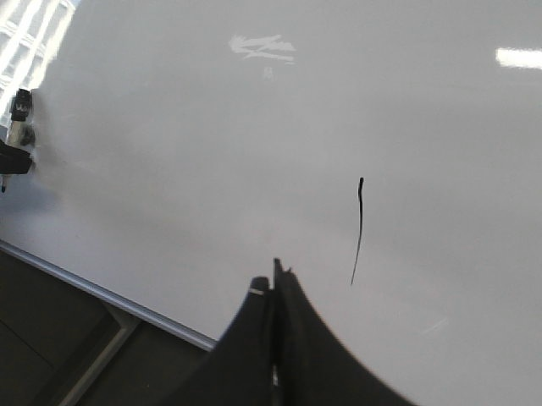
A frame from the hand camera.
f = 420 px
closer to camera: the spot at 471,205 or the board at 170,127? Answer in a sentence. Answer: Of the spot at 471,205 and the board at 170,127, nearest the camera position is the spot at 471,205.
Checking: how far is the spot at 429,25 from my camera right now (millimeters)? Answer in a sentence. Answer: The distance from the camera to the spot at 429,25 comes out to 305 millimetres.
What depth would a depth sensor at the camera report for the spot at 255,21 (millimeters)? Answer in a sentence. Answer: By my estimate, the spot at 255,21 is 375 millimetres from the camera.
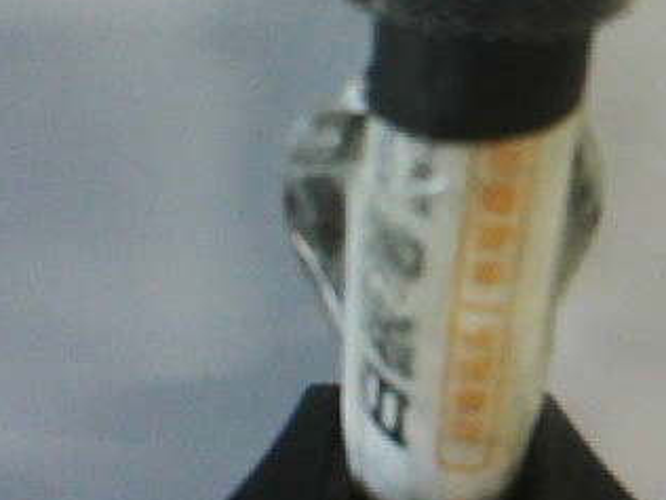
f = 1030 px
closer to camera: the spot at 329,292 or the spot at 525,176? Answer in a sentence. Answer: Of the spot at 329,292 and the spot at 525,176, nearest the camera position is the spot at 525,176.
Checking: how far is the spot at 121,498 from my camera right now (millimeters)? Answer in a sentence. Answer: The distance from the camera to the spot at 121,498 comes out to 162 millimetres.
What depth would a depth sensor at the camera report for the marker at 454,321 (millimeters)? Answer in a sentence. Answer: By my estimate, the marker at 454,321 is 86 millimetres from the camera.
